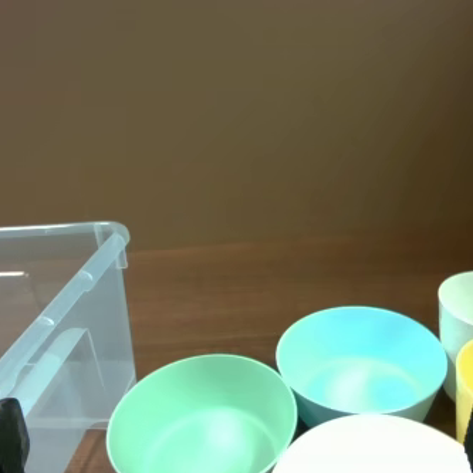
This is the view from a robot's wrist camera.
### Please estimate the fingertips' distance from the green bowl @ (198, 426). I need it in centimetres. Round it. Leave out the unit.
26

